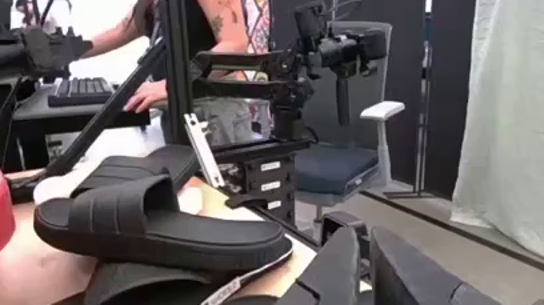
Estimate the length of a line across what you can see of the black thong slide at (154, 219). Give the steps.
Physical size ≈ 22.9 cm
Edge pixels: (38, 208), (283, 232)
Size in the image = √((283 − 38)² + (232 − 208)²) = 246 px
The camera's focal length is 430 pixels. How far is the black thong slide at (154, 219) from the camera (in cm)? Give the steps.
Depth = focal length × physical size ÷ size in the image = 430 × 22.9 ÷ 246 = 40.0 cm
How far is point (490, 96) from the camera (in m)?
2.30
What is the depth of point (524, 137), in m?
2.16
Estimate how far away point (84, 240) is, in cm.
37.5
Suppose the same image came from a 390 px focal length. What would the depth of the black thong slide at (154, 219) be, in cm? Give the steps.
Depth = focal length × physical size ÷ size in the image = 390 × 22.9 ÷ 246 = 36.3 cm
